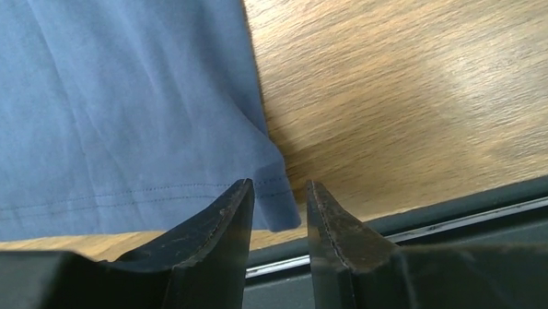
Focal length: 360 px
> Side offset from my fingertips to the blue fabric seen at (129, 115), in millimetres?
76 mm left.
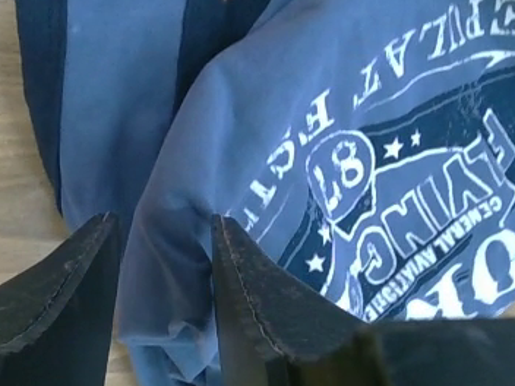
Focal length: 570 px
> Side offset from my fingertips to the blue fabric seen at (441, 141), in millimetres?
111 mm right.
